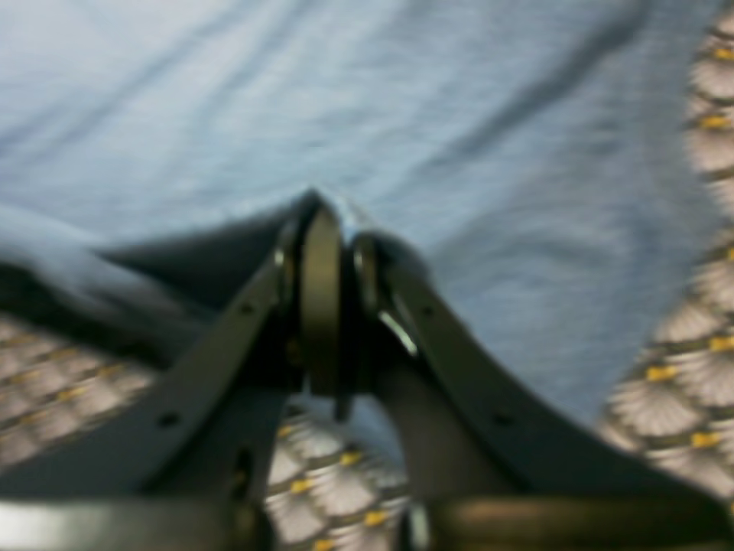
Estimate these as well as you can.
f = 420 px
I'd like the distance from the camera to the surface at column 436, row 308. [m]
0.083 m.
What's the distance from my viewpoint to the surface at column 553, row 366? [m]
0.199 m.
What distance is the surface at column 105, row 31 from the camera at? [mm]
321 mm.
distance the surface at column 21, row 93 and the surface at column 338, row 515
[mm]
396 mm.
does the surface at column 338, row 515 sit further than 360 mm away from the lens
No.
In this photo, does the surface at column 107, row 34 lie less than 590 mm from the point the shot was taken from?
Yes.
